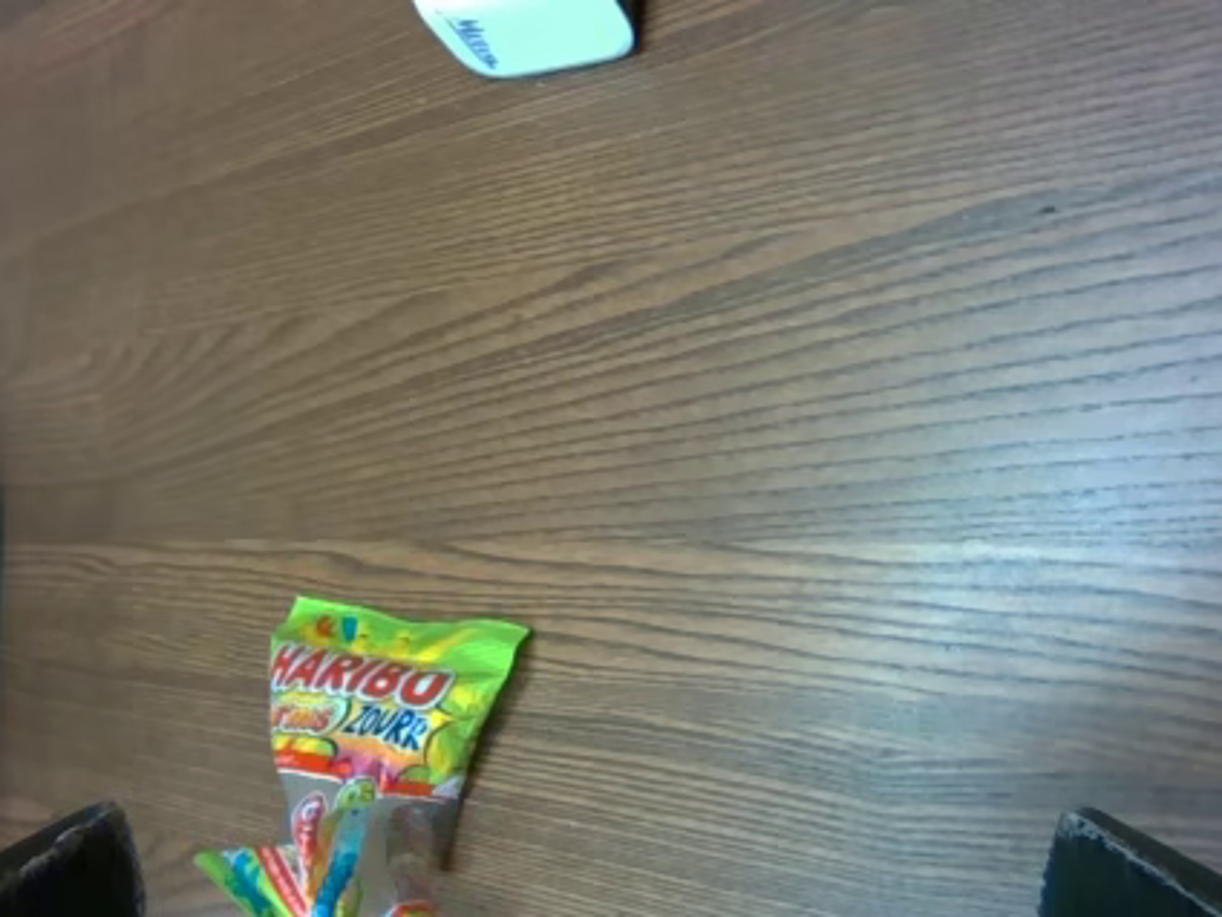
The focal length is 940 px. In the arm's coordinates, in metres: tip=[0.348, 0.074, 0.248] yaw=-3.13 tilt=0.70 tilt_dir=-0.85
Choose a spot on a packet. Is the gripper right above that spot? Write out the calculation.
Packet: pixel (384, 681)
Where the gripper would land: (948, 671)
Error right in the image ~ -0.224 m
Error up in the image ~ -0.013 m
Image right, in the arm's axes = (cos(yaw), sin(yaw)) = (cos(-3.13), sin(-3.13)) = (-1.000, -0.012)
Image up, in the arm's axes = (-sin(yaw), cos(yaw)) = (0.012, -1.000)
Move = error right * image right + error up * image up = -0.224 * (-1.000, -0.012) + (-0.013) * (0.012, -1.000) = (0.224, 0.016) m
Goal = tip + move = (0.348, 0.074) + (0.224, 0.016) = (0.572, 0.090) m
Distance to move = sqrt(0.224**2 + 0.016**2) = 0.225 m
Lined up (within 0.02 m)? 0.225 >= 0.02, so no
